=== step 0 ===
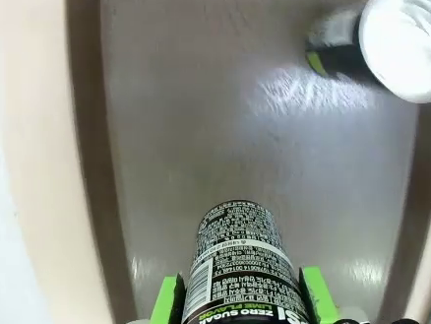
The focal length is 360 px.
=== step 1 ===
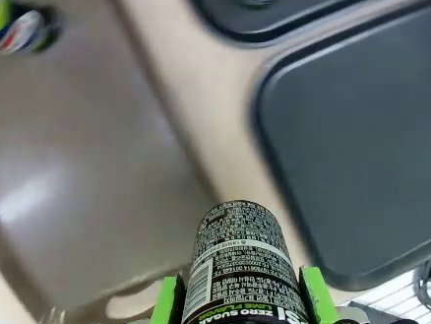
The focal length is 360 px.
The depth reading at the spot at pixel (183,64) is 322 millimetres.
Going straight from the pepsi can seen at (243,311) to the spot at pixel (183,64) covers 256 millimetres.
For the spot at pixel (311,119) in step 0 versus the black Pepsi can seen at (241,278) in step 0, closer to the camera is the black Pepsi can seen at (241,278) in step 0.
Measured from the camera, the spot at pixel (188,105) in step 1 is 332 millimetres away.
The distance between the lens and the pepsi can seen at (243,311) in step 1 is 111 millimetres.
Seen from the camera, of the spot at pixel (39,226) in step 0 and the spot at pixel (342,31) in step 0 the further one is the spot at pixel (39,226) in step 0.
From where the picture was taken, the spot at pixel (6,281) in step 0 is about 339 millimetres away.
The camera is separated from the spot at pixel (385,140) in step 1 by 328 millimetres.
